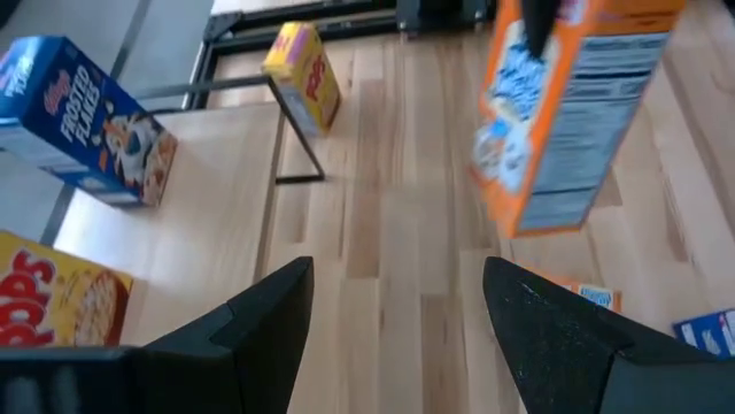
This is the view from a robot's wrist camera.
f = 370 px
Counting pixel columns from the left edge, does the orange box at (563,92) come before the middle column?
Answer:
no
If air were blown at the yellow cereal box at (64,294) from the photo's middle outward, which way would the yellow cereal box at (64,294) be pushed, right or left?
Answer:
left
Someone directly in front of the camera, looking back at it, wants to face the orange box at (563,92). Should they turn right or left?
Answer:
left
